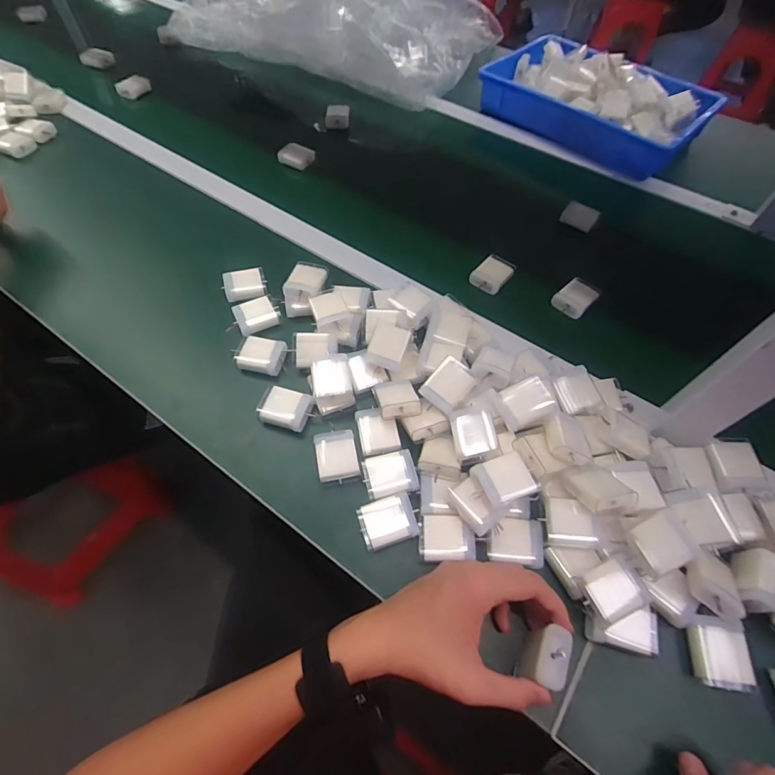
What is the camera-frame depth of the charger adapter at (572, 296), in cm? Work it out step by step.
Opposite edges: (587, 284), (561, 312)
Physical size across the line of sight ≈ 5.0 cm
Apparent size = √((587 - 561)² + (312 - 284)²) = 38 px
Focal length ≈ 430 px
Distance from the camera = focal length × physical size / apparent size = 430 × 5.0 / 38 = 56.6 cm
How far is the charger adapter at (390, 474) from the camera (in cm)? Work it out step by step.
Opposite edges: (364, 480), (415, 469)
Physical size across the line of sight ≈ 5.1 cm
Apparent size = √((415 - 364)² + (480 - 469)²) = 52 px
Distance from the camera = focal length × physical size / apparent size = 430 × 5.1 / 52 = 42.2 cm
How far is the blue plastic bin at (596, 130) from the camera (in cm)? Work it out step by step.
Opposite edges: (482, 67), (692, 141)
Physical size across the line of sight ≈ 40.2 cm
Apparent size = √((692 - 482)² + (141 - 67)²) = 223 px
Distance from the camera = focal length × physical size / apparent size = 430 × 40.2 / 223 = 77.5 cm
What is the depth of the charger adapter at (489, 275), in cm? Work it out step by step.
Opposite edges: (504, 260), (478, 289)
Physical size across the line of sight ≈ 5.2 cm
Apparent size = √((504 - 478)² + (289 - 260)²) = 39 px
Distance from the camera = focal length × physical size / apparent size = 430 × 5.2 / 39 = 57.3 cm
